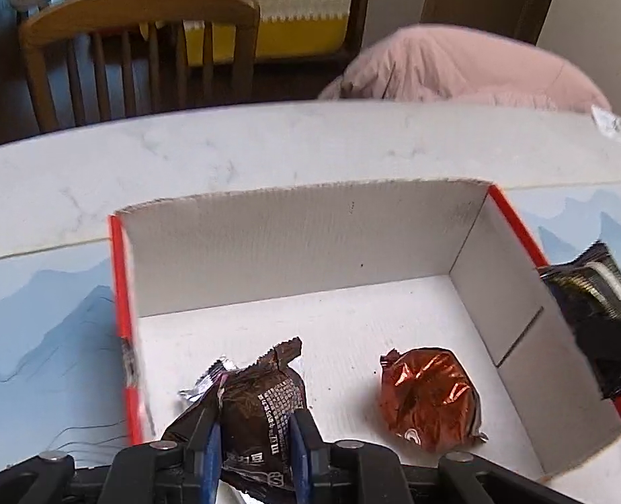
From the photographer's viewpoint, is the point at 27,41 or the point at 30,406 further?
the point at 27,41

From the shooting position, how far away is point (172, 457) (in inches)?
3.77

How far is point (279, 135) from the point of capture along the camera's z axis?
0.56 m

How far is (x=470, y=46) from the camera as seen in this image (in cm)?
82.2

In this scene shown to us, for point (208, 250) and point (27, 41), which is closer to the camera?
point (208, 250)

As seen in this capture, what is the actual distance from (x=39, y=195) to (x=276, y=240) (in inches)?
10.23

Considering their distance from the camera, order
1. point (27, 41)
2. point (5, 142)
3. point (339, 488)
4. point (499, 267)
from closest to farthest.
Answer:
point (339, 488) → point (499, 267) → point (27, 41) → point (5, 142)

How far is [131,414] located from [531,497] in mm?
181

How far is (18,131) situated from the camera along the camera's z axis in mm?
1751

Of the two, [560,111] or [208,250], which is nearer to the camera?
[208,250]

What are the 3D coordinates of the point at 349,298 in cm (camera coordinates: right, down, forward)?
(3.2, 3.7, 40.8)

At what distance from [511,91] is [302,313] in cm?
66.2

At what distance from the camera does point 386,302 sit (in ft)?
1.35

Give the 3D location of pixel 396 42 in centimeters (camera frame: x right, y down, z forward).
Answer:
(15.7, -36.9, 82.4)

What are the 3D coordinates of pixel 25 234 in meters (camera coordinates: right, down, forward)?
(-0.256, -0.020, 0.403)

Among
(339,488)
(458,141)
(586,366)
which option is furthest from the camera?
(458,141)

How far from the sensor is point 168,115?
1.819 ft

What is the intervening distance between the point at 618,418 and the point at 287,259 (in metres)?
0.25

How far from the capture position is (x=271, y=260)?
36.3 centimetres

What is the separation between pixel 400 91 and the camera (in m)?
0.85

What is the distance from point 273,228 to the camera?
34.3 cm

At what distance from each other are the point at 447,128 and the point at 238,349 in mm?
428

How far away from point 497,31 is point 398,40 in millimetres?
1963
